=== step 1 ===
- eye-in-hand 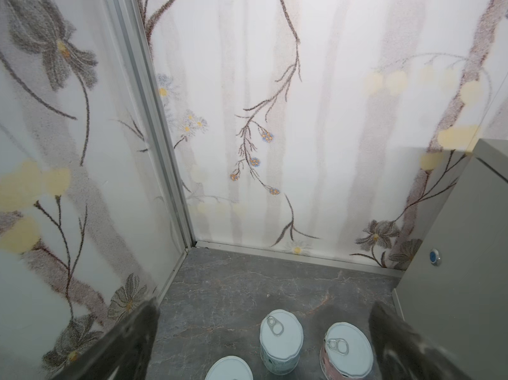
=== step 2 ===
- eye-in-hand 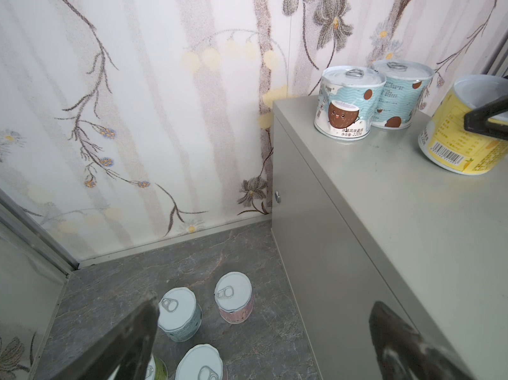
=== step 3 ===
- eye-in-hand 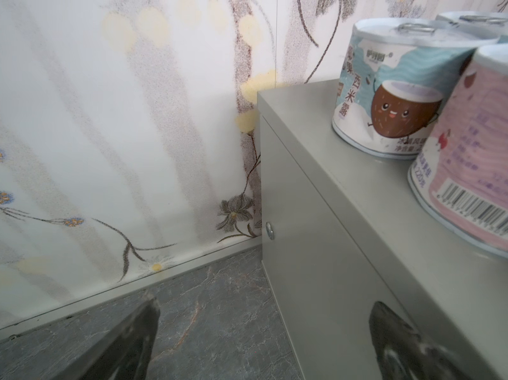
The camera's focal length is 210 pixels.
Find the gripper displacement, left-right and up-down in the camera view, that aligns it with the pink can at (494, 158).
Correction is 9.1cm right and 6.0cm up.

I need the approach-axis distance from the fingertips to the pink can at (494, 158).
Approximately 1.6cm.

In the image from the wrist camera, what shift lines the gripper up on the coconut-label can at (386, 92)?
You'd go 7.2cm right and 7.9cm up.

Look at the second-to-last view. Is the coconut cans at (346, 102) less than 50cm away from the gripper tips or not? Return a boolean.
True

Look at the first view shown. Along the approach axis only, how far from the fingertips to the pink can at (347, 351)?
Approximately 13.2cm.

